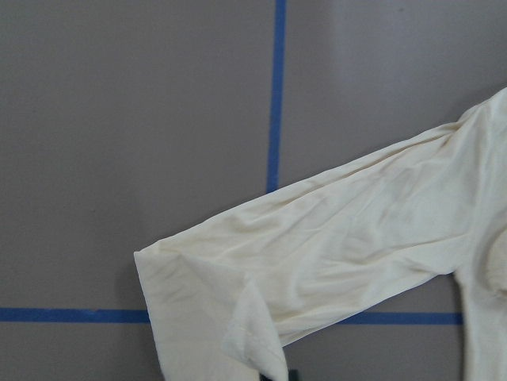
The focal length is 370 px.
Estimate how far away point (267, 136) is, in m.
0.321
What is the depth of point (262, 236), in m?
0.303
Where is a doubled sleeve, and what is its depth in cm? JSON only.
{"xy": [305, 255], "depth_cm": 30.8}
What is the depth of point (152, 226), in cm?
29.5
